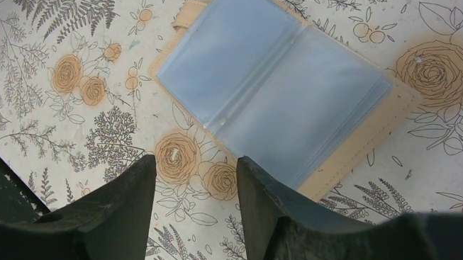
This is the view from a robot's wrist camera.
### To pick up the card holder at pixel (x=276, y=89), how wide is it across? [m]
The card holder at pixel (x=276, y=89): about 0.100 m.

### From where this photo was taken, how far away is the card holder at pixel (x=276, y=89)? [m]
Roughly 0.202 m from the viewpoint.

